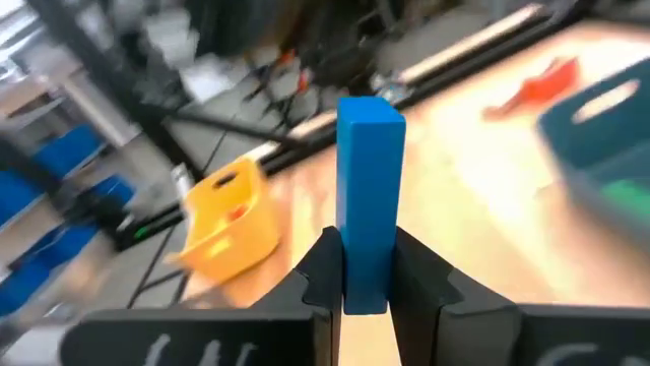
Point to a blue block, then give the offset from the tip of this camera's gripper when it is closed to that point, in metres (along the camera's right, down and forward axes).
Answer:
(368, 233), offset (0.000, -0.006, -0.024)

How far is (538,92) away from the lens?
410 millimetres

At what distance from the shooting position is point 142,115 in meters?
0.559

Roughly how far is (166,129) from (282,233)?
0.299 m

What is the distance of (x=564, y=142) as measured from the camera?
28.7 centimetres

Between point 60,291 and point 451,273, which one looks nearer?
point 451,273

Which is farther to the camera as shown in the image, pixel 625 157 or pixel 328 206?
pixel 328 206

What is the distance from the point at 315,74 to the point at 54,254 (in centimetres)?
335.7

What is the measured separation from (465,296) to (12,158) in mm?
788

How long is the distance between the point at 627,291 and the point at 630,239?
3.9 centimetres

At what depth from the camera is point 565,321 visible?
3.4cm

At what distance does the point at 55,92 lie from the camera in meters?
3.517

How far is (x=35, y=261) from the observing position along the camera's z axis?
267.3 cm

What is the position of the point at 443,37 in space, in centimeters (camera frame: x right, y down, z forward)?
(111.1, -139.1, 308.7)

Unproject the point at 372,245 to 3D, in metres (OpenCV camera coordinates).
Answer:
(0.012, 0.016, 0.087)

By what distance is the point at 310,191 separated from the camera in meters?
0.525

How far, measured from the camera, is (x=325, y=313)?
55 millimetres

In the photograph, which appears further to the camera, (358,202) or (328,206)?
(328,206)
